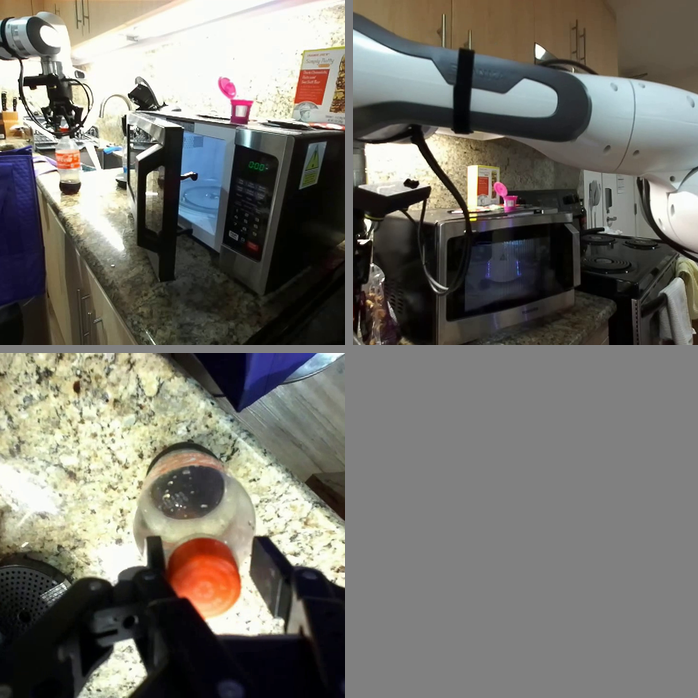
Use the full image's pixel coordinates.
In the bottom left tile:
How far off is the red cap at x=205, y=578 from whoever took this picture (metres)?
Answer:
Approx. 0.144 meters.
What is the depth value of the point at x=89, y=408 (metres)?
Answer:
Approx. 0.328 meters.
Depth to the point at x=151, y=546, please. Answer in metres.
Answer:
Approx. 0.153 meters.
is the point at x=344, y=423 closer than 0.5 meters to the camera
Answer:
Nope.
